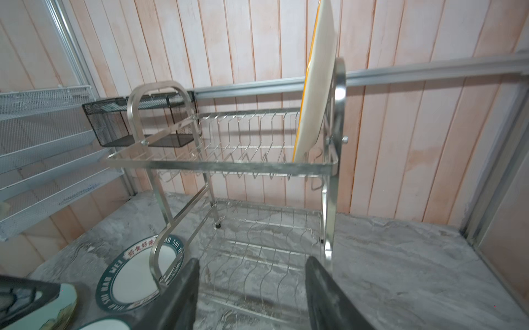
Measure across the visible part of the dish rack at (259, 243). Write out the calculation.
True span ≈ 33.1 cm
Edge pixels: (147, 173), (337, 195)
Span in pixels = √((337 - 147)² + (195 - 173)²) = 191 px
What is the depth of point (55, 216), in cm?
61.3
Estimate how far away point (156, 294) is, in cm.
42.4
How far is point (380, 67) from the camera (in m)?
0.441
